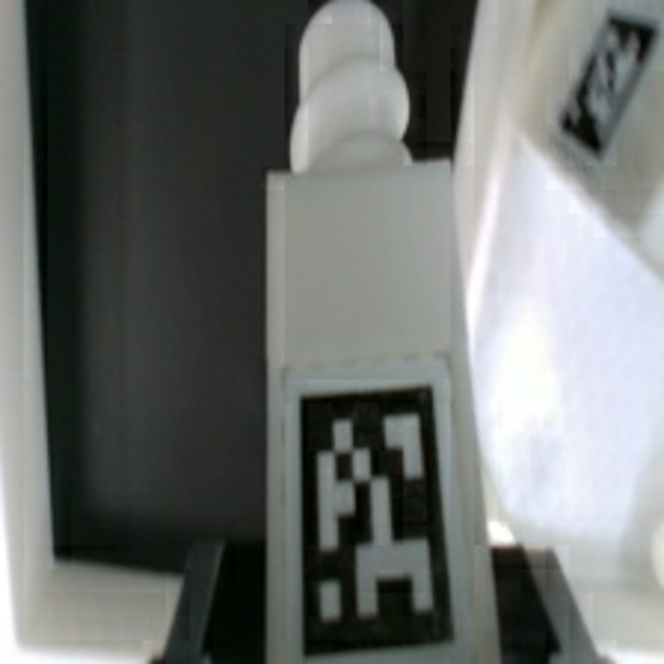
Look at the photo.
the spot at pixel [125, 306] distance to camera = 7 inches.
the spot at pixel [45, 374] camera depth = 8 inches.
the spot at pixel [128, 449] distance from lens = 8 inches.
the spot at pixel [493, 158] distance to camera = 7 inches.
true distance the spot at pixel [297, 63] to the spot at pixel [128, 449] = 5 inches.
